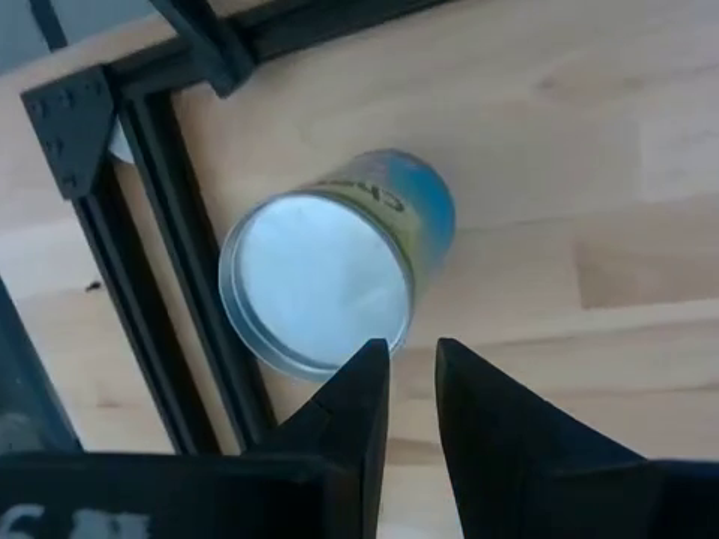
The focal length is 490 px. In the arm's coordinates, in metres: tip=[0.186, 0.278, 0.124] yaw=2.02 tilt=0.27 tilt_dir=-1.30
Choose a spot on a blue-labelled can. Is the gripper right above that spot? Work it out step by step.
Blue-labelled can: at (324, 280)
Where the gripper would land: (461, 233)
Offset right in the picture ≈ -0.034 m
Offset up in the picture ≈ 0.003 m
Picture right, in the arm's axes = (cos(yaw), sin(yaw)) = (cos(2.02), sin(2.02)) = (-0.434, 0.901)
Picture up, in the arm's axes = (-sin(yaw), cos(yaw)) = (-0.901, -0.434)
Move = offset right × picture right + offset up × picture up = -0.034 × (-0.434, 0.901) + 0.003 × (-0.901, -0.434) = (0.012, -0.032) m
Goal = tip + move = (0.186, 0.278) + (0.012, -0.032) = (0.198, 0.246) m
Length of the move = √(0.012² + (-0.032)²) = 0.034 m
Lined up (within 0.02 m)? 0.034 ≥ 0.02, so no
